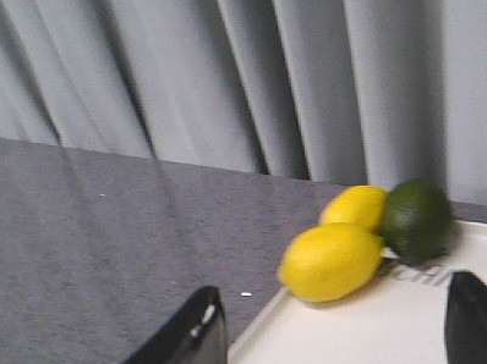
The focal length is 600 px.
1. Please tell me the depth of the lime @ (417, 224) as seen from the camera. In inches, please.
20 inches.
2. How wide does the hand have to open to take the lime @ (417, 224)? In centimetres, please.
7 centimetres.
